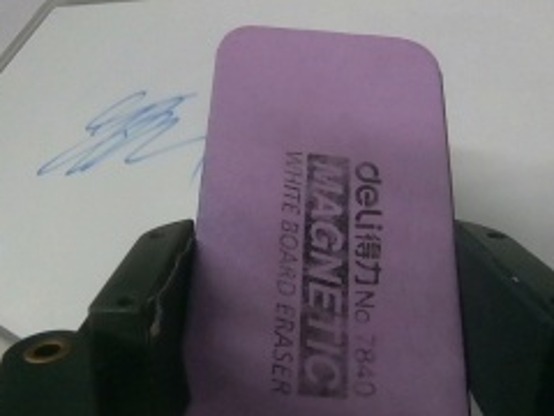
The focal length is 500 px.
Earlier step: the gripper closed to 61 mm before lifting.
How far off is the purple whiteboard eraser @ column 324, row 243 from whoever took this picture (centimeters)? 9
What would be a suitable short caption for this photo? Gripper holding a purple eraser over a scribbled whiteboard
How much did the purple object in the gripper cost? The photo can't show its price.
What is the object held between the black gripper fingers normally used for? It is normally used for wiping marker ink off a whiteboard.
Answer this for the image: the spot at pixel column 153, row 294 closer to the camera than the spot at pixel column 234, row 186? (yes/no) yes
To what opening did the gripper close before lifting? 61 mm
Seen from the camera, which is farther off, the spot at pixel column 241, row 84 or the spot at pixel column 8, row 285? spot at pixel column 8, row 285
